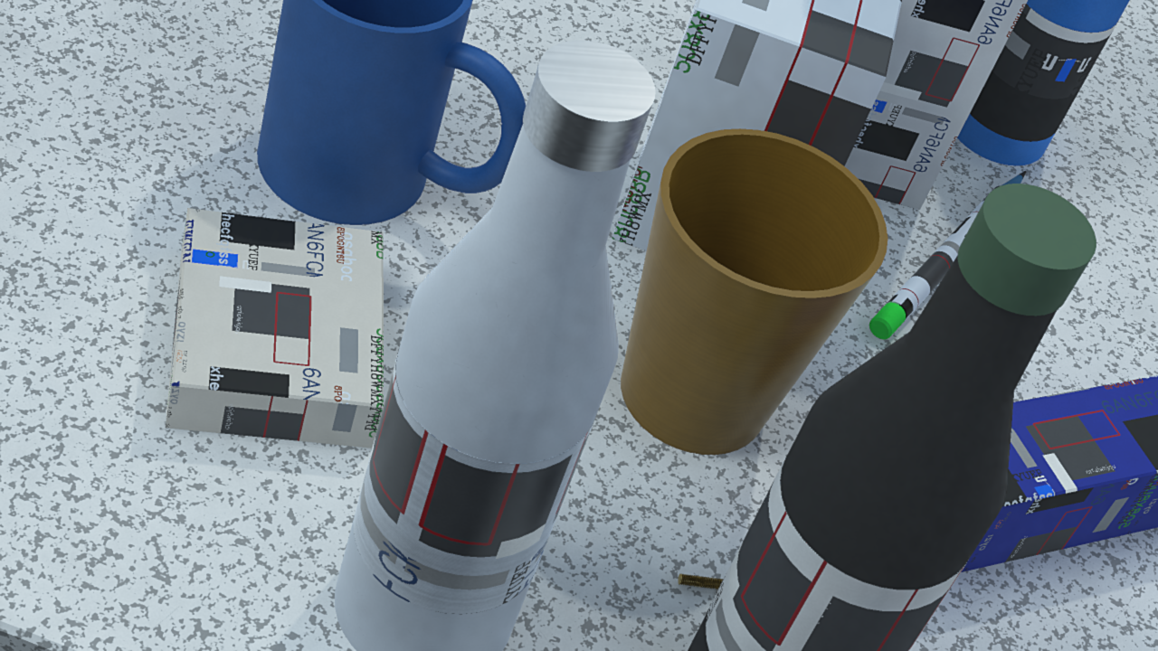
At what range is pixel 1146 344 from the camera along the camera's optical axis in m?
0.831

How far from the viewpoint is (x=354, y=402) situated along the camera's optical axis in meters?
0.674

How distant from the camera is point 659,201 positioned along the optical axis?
670 mm

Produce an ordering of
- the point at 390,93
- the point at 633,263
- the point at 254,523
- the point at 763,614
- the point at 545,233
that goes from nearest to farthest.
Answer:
the point at 545,233 → the point at 763,614 → the point at 254,523 → the point at 390,93 → the point at 633,263

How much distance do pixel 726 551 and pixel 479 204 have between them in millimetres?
181

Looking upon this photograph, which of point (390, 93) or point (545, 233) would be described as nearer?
point (545, 233)

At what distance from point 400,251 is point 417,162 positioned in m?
0.035

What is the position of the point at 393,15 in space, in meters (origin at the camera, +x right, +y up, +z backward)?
(-0.072, 0.120, -0.769)

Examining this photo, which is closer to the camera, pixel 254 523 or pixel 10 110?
pixel 254 523

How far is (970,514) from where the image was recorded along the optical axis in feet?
1.773

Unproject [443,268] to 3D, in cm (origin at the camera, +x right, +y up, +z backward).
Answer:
(-3.7, 1.6, -54.2)

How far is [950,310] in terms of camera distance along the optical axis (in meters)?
0.508

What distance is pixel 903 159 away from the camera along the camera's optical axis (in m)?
0.834

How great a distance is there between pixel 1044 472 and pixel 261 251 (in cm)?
29.1

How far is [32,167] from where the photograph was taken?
0.744 meters

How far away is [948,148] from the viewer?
82.7cm

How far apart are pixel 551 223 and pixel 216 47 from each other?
1.153ft

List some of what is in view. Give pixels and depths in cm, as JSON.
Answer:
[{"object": "pen", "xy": [924, 278], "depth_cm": 80.9}, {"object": "cup", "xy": [723, 321], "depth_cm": 66.6}]
